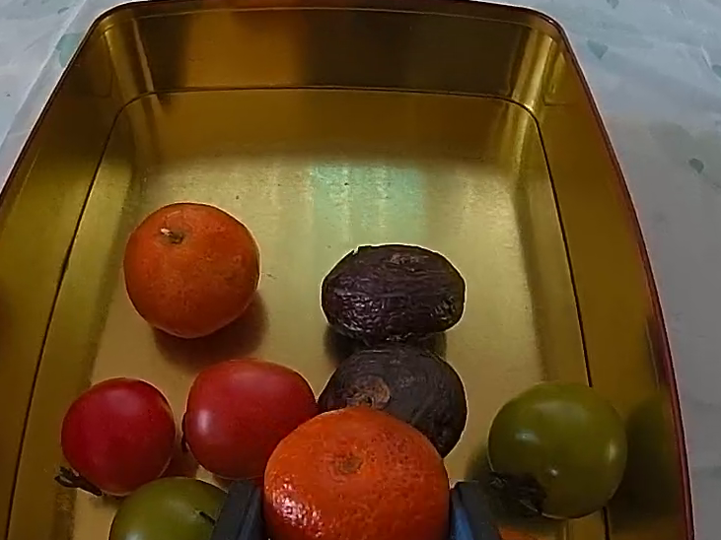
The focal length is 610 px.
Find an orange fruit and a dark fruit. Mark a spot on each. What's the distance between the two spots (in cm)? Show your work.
Orange fruit: at (352, 485), depth ≈ 10.7 cm
Dark fruit: at (407, 382), depth ≈ 14.9 cm
Gap in the image plane ≈ 2.1 cm
Depth gap = 14.9 − 10.7 = 4.2 cm
Straight-line distance = √(gap in the image plane² + depth gap²) = √(2.1² + 4.2²) = 4.7 cm
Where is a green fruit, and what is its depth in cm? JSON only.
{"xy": [555, 445], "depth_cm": 14.1}
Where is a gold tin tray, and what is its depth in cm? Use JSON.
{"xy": [336, 120], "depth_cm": 23.0}
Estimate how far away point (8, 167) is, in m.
0.220
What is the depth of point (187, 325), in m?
0.168
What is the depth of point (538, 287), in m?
0.199
